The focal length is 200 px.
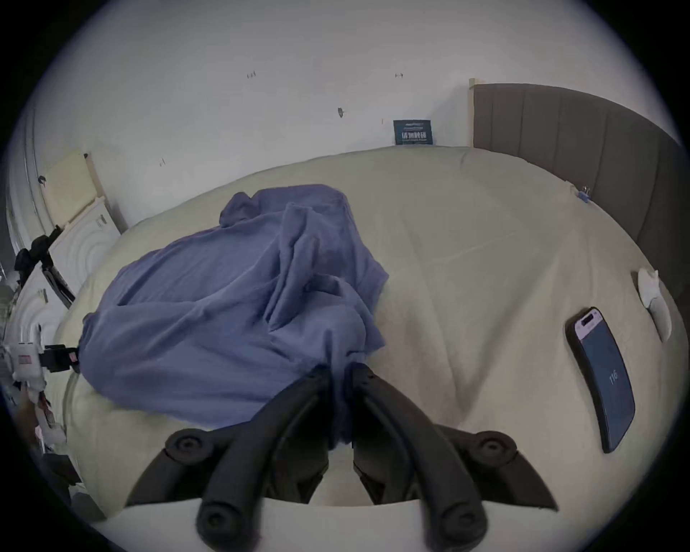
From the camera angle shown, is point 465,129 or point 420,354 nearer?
point 420,354

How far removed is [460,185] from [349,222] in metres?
0.241

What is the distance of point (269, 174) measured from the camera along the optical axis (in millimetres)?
677

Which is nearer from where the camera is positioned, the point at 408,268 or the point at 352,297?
the point at 352,297

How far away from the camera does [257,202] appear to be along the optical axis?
32.0cm

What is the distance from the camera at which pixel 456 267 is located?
7.14 inches

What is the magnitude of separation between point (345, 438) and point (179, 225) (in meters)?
0.693

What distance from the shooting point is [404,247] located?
0.214 metres

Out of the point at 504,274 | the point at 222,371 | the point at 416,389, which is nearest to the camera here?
the point at 416,389

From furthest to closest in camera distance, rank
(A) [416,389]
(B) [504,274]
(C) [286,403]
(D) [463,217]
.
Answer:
(D) [463,217], (B) [504,274], (A) [416,389], (C) [286,403]

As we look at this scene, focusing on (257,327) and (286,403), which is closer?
(286,403)

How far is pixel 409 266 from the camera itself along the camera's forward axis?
19.3 cm

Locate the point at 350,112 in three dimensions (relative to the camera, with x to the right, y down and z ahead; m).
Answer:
(0.021, -0.692, 0.683)

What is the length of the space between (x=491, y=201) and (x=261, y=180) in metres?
0.666

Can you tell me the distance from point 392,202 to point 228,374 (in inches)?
11.92

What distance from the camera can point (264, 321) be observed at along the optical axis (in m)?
0.167

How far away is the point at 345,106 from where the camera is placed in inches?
26.09

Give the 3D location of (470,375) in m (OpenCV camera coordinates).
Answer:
(0.086, 0.068, 0.112)

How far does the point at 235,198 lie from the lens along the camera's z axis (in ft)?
0.992

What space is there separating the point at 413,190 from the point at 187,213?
2.409 ft

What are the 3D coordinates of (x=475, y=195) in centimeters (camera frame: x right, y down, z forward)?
(21.8, -13.5, 28.0)

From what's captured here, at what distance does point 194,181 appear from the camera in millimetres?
811

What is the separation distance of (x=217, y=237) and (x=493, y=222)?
41.3cm
